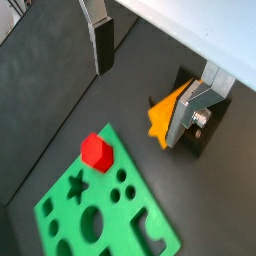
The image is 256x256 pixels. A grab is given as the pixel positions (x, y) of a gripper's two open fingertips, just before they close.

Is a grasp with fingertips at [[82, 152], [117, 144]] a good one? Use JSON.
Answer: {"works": true}

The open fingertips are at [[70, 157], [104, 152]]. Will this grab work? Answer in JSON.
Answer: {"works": false, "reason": "finger_hits_object"}

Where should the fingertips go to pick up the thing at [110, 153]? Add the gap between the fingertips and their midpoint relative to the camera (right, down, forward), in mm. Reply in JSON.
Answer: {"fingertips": [[90, 174], [107, 136]], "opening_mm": 68, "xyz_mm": [-53, 40, 323]}

